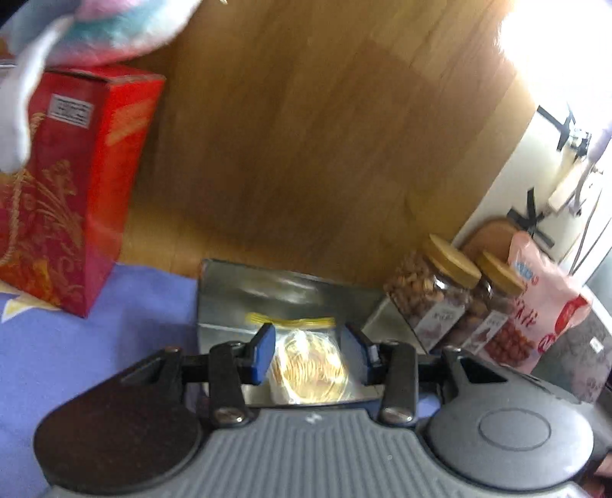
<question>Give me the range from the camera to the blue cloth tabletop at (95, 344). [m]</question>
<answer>Approximately 0.181 metres.</answer>
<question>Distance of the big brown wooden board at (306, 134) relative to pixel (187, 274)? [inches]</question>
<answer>Approximately 8.0 inches.</answer>
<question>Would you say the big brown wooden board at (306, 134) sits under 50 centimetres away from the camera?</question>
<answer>yes</answer>
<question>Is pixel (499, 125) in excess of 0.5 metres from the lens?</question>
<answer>no</answer>
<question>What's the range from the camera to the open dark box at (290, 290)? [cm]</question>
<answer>Depth: 25.8 centimetres.</answer>
